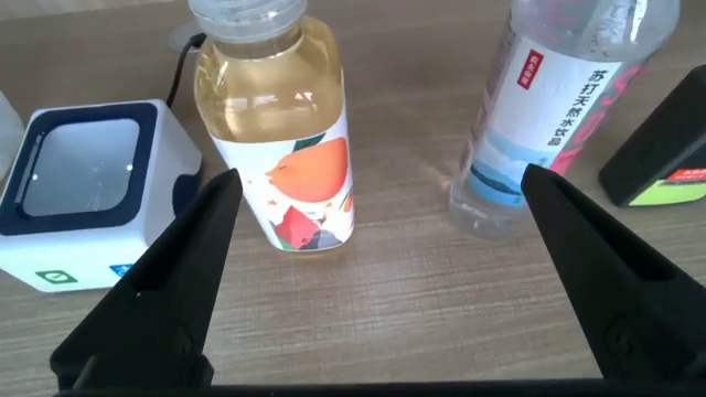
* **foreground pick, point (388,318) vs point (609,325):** point (609,325)
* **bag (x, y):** no bag in view
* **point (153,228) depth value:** 21 centimeters
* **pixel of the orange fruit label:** (280,143)
